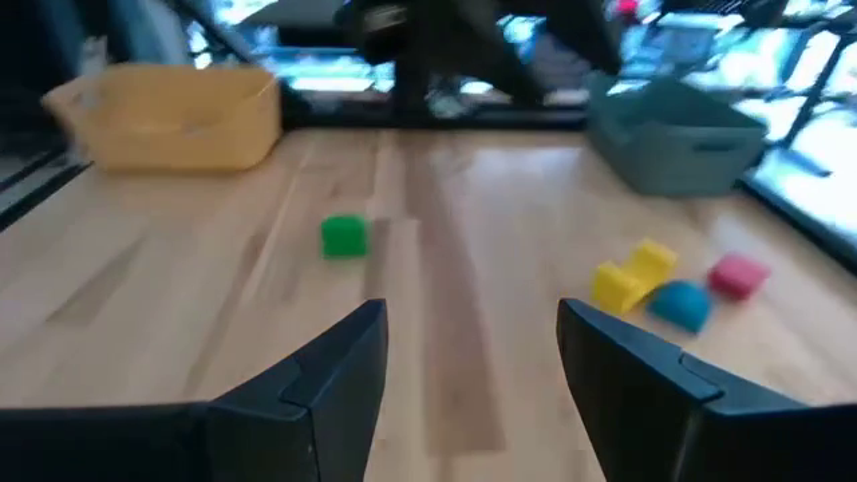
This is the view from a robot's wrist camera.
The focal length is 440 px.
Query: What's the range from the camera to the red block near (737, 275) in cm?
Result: 32.9 centimetres.
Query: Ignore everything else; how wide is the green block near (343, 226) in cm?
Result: 3.6 centimetres.
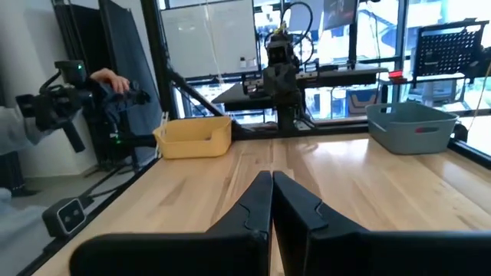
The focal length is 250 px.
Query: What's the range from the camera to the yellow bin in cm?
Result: 64.7 centimetres.
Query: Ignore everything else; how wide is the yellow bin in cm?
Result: 19.6 centimetres.
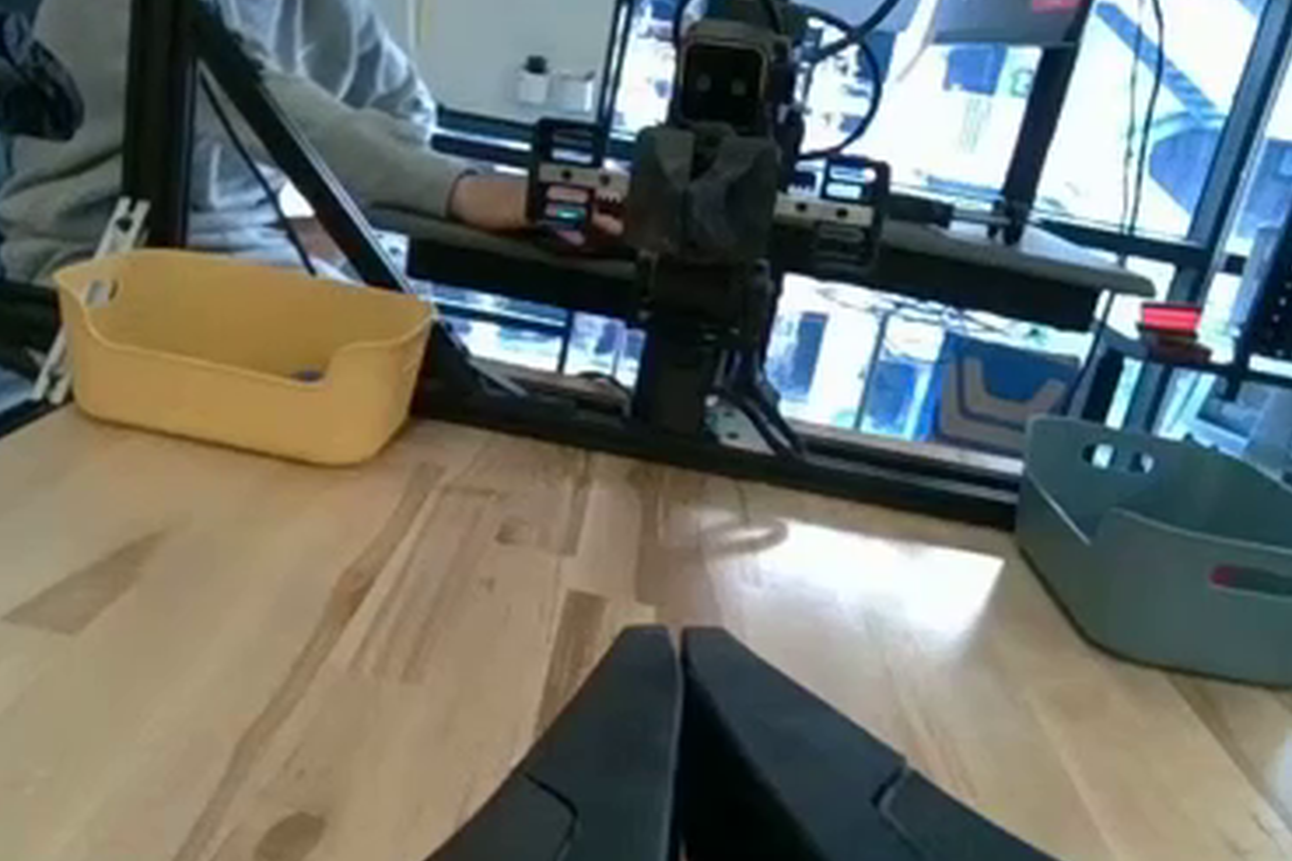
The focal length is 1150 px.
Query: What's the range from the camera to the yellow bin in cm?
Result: 62.6 centimetres.
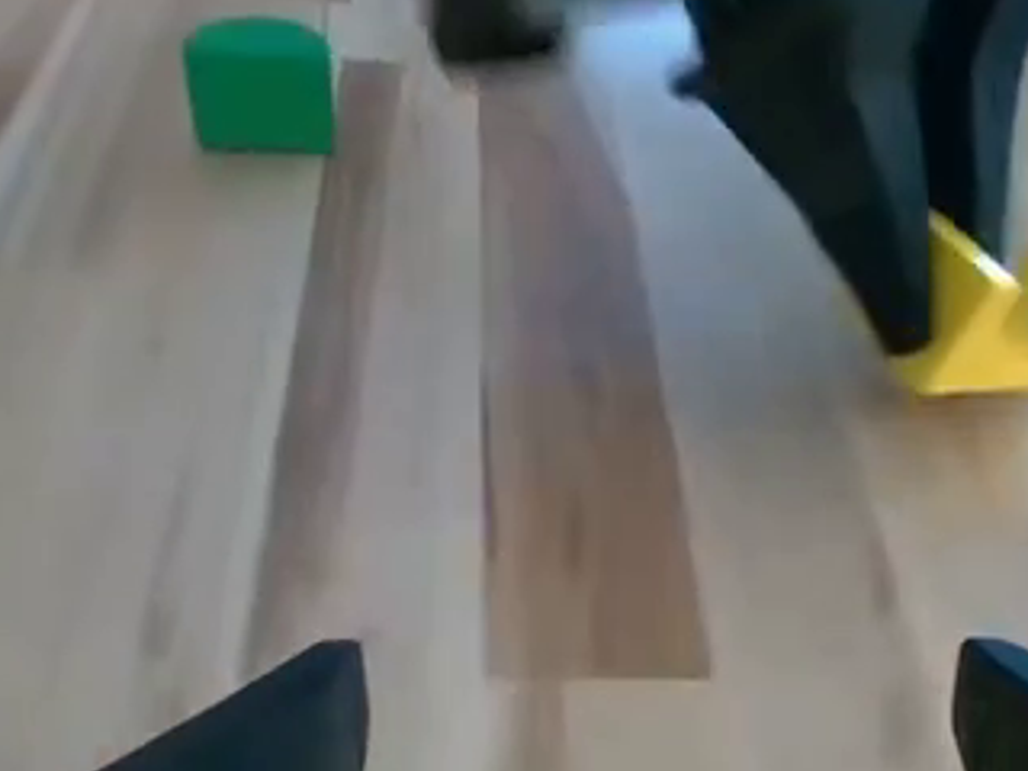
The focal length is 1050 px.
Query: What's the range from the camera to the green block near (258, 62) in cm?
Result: 27.5 centimetres.
